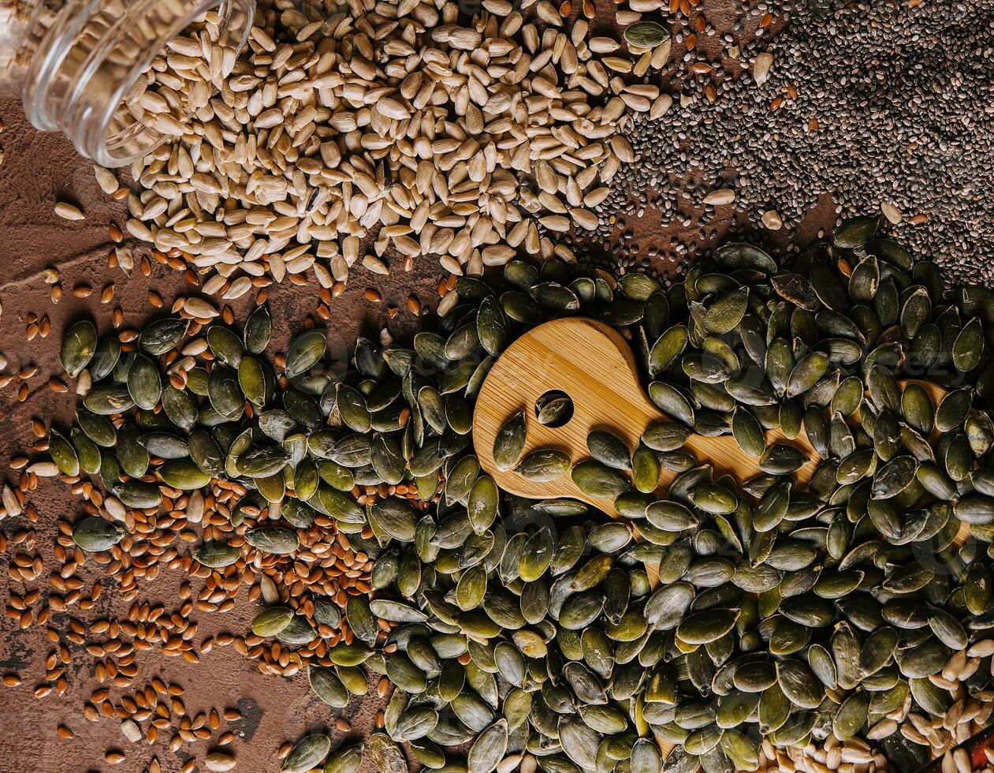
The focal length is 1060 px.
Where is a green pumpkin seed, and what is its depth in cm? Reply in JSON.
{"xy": [510, 442], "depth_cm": 22.2}
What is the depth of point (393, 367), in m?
0.231
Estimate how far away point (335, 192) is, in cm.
22.8
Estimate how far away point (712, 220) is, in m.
0.234
